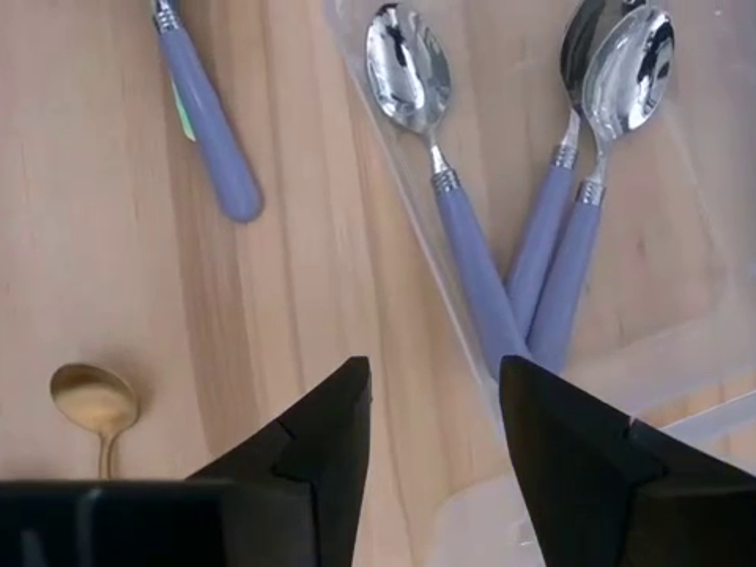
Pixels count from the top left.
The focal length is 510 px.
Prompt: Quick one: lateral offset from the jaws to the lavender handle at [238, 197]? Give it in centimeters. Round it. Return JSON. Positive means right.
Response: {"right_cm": -8}

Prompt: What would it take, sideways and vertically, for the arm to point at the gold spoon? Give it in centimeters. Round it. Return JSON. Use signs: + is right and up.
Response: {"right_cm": -14, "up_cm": -7}

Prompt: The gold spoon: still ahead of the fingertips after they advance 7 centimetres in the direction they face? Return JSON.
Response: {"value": true}

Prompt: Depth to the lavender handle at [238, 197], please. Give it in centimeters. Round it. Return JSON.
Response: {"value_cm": 23}

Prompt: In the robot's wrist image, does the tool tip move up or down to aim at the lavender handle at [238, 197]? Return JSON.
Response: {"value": "up"}

